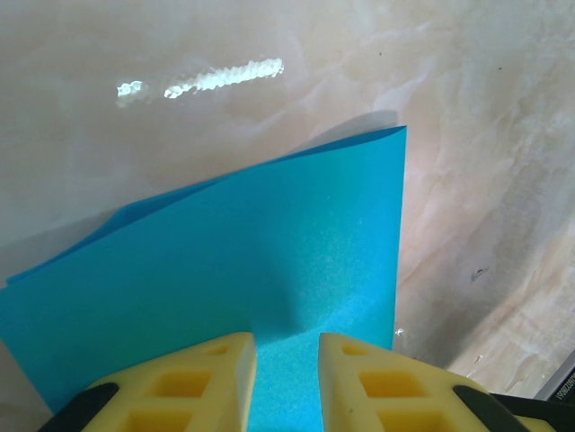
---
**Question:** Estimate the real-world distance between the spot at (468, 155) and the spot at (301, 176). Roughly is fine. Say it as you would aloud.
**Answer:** seven centimetres

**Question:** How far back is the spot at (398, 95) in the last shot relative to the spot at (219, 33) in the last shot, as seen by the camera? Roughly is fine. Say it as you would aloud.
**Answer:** three centimetres

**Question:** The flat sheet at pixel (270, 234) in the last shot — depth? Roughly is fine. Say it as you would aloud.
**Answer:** eight centimetres

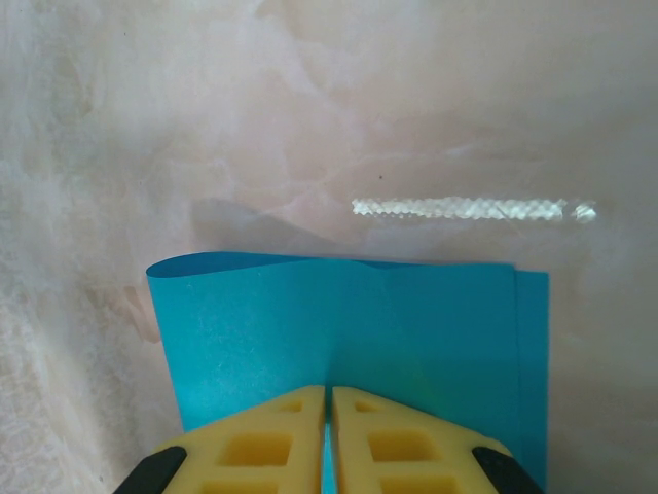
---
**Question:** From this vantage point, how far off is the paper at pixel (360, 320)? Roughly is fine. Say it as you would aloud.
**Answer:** eight centimetres

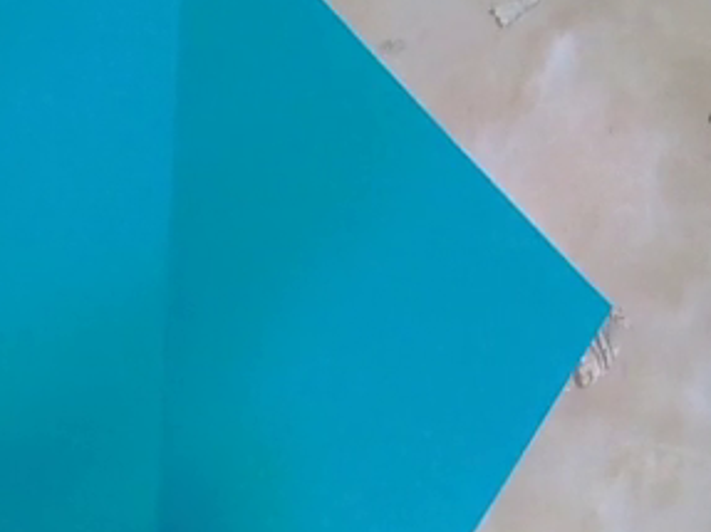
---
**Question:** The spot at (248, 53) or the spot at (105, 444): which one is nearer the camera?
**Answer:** the spot at (105, 444)

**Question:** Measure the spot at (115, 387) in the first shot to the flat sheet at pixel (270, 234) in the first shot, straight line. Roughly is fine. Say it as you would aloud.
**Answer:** four centimetres

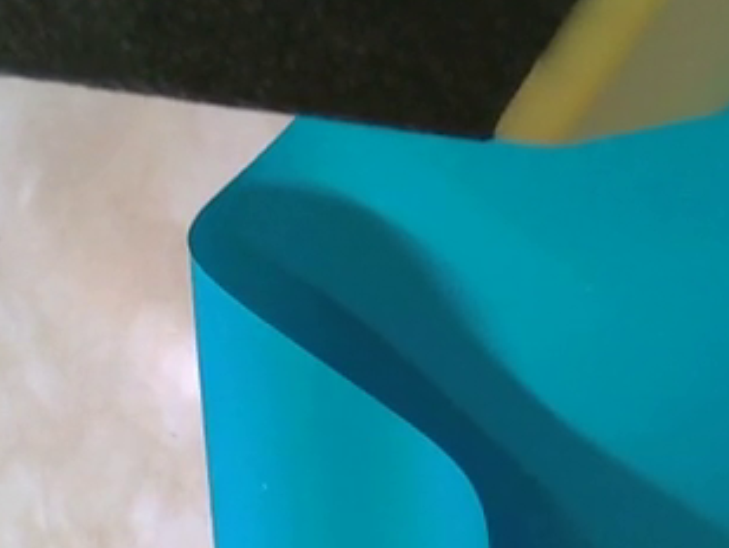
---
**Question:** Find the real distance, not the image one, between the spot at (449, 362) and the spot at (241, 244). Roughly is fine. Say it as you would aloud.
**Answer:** four centimetres

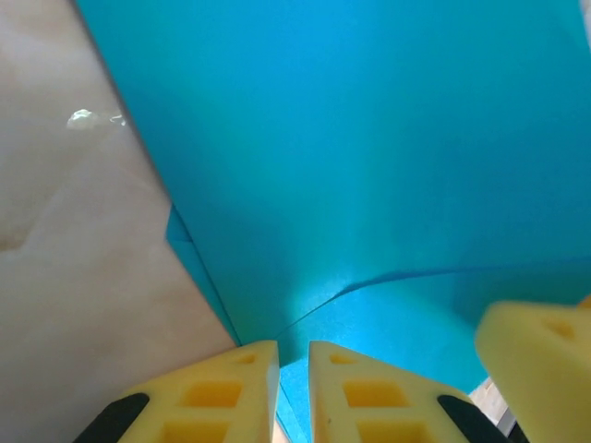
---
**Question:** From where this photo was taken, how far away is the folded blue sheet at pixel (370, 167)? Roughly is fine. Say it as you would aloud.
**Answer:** nine centimetres

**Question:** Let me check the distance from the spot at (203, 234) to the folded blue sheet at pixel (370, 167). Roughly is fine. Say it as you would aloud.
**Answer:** five centimetres

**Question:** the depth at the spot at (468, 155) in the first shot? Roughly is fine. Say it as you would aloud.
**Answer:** twelve centimetres

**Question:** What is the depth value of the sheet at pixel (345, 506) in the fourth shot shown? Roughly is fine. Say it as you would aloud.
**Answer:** twelve centimetres

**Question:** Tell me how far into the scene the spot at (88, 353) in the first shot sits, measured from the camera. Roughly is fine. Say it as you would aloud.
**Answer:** seven centimetres

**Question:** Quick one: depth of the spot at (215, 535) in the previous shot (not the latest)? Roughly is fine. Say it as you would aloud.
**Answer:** thirteen centimetres

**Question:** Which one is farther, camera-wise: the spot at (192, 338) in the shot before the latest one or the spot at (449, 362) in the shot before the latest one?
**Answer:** the spot at (192, 338) in the shot before the latest one

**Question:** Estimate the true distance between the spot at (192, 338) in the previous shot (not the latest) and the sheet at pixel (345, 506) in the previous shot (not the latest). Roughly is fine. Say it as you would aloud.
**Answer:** four centimetres

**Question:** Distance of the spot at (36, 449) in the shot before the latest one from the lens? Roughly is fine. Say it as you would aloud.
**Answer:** seventeen centimetres

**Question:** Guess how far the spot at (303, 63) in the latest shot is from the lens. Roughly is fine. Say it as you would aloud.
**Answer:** seven centimetres

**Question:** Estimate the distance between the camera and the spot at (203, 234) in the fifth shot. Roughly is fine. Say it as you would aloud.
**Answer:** seven centimetres

